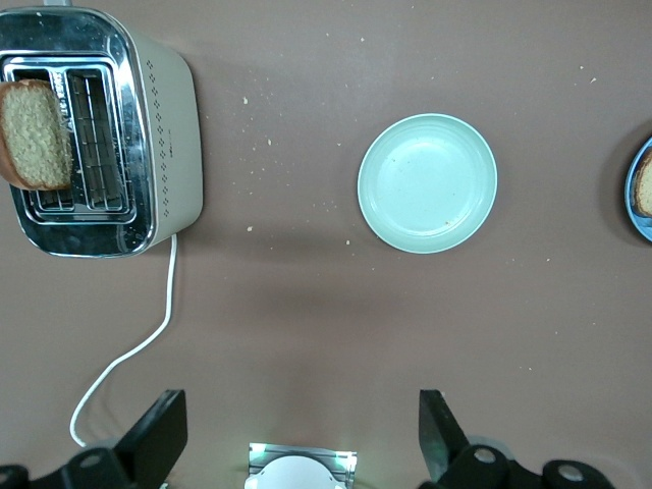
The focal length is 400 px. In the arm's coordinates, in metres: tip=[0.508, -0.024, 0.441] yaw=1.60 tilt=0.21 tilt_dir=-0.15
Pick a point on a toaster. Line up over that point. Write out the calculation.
Toaster: pixel (123, 87)
Where the gripper would land: (332, 205)
Gap right in the image ~ -0.197 m
Gap up in the image ~ 0.154 m
Image right, in the arm's axes = (cos(yaw), sin(yaw)) = (cos(1.60), sin(1.60)) = (-0.029, 1.000)
Image up, in the arm's axes = (-sin(yaw), cos(yaw)) = (-1.000, -0.029)
Move = gap right * image right + gap up * image up = -0.197 * (-0.029, 1.000) + 0.154 * (-1.000, -0.029) = (-0.148, -0.201) m
Goal = tip + move = (0.508, -0.024) + (-0.148, -0.201) = (0.360, -0.225) m
Length of the move = sqrt((-0.148)**2 + (-0.201)**2) = 0.250 m
Lined up already (within 0.02 m)? 0.250 >= 0.02, so no
